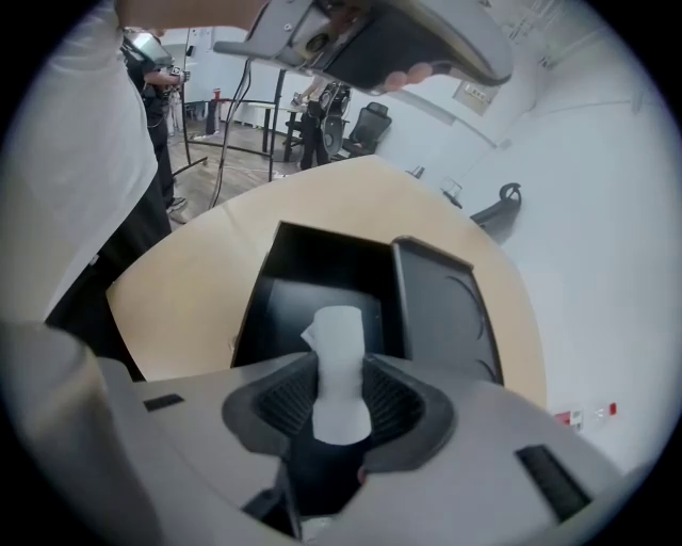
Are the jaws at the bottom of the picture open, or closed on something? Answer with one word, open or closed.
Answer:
closed
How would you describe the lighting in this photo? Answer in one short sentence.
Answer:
The room is brightly lit, with pale walls that look almost washed out.
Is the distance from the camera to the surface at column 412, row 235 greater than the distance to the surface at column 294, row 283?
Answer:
yes
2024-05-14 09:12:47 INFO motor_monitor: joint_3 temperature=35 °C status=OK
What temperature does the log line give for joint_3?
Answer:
35 °C
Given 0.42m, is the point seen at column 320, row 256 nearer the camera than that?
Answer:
yes
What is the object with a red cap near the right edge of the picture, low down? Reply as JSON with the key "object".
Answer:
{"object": "bottle"}
